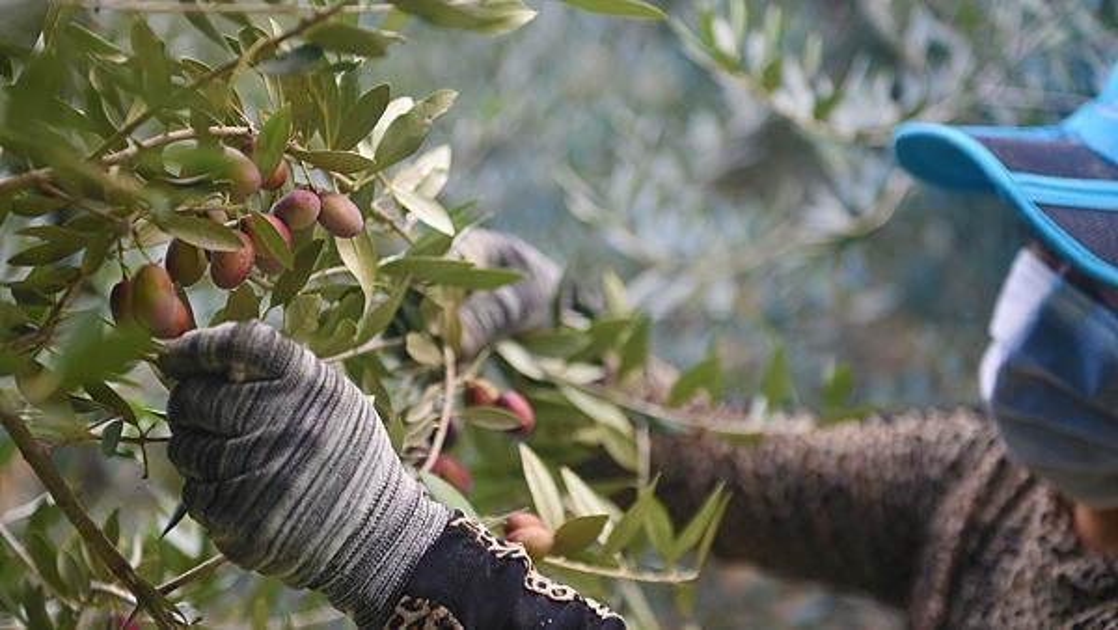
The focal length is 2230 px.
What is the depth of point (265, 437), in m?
0.898
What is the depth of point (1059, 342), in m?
1.278
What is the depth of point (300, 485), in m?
0.906
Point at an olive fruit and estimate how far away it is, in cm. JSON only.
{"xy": [153, 299], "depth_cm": 86.5}
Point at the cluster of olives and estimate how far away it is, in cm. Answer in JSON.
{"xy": [235, 265], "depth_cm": 86.7}
